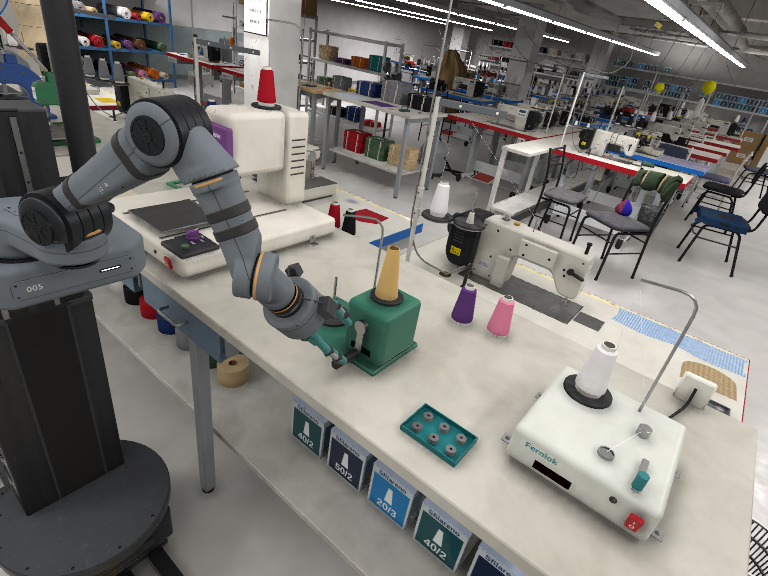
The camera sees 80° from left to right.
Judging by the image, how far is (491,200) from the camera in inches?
178.35

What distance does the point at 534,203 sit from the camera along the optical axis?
15.876ft

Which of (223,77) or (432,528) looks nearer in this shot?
(432,528)

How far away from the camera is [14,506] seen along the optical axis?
1266 mm

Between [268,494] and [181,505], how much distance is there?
0.969ft

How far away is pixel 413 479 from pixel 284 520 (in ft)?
3.24

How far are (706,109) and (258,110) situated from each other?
14386 mm

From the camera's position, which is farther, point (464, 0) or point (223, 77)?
point (464, 0)

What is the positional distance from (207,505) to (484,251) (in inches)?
53.31

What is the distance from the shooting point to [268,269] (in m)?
0.68

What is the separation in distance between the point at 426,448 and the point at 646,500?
0.37m

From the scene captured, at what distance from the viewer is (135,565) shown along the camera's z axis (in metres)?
1.38

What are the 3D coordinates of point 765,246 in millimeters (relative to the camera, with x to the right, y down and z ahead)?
(4430, -482, 5304)

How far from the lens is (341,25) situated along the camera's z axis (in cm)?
1237.7

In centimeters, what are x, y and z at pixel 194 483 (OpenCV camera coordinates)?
(-69.6, 71.8, 167.7)

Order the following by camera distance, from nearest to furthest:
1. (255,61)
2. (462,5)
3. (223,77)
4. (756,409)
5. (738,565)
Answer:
(738,565)
(756,409)
(255,61)
(223,77)
(462,5)

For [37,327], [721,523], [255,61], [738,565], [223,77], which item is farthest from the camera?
[223,77]

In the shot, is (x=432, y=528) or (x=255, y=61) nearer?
(x=432, y=528)

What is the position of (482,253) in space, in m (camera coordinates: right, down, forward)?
(0.373, -0.131, 1.730)

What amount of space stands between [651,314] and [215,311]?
10.759 feet

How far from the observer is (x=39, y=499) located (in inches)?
49.29

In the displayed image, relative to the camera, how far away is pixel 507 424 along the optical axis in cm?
97.1

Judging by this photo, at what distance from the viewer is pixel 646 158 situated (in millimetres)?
4892
